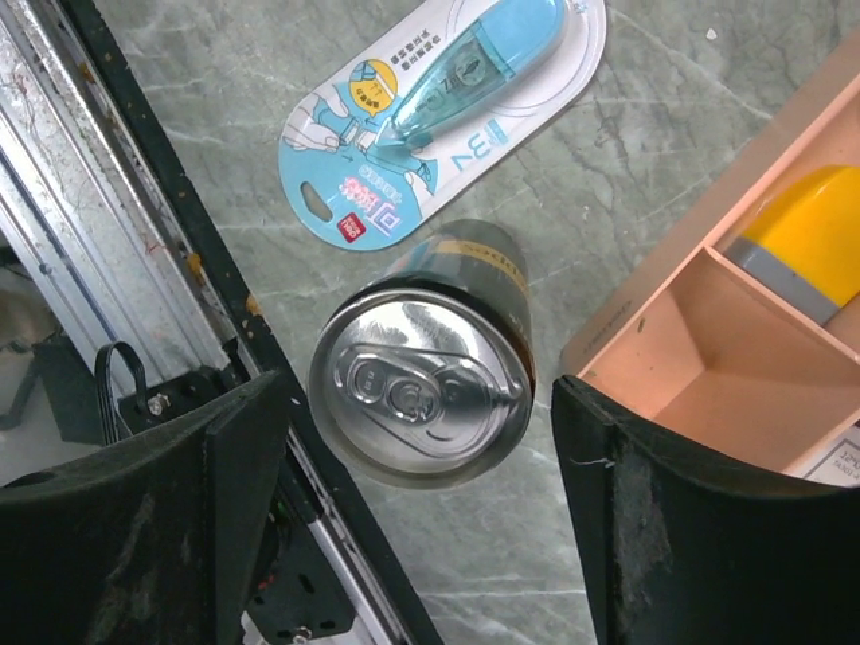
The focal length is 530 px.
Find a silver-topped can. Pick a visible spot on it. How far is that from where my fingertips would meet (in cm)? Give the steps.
Where the fingertips would meet: pixel (429, 378), depth ~ 14.9 cm
Silver-topped can: pixel (422, 379), depth ~ 12.5 cm
Ahead = object depth - fingertip depth = 12.5 - 14.9 = -2.4 cm
Right of the fingertips ~ -0.1 cm
Down from the fingertips ~ -0.2 cm
Straight-line distance = sqrt(ahead**2 + right**2 + down**2) = sqrt((-2.4)**2 + (-0.1)**2 + (-0.2)**2) = 2.4 cm
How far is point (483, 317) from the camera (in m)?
0.123
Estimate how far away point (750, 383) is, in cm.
22.9
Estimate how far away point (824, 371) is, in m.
0.194
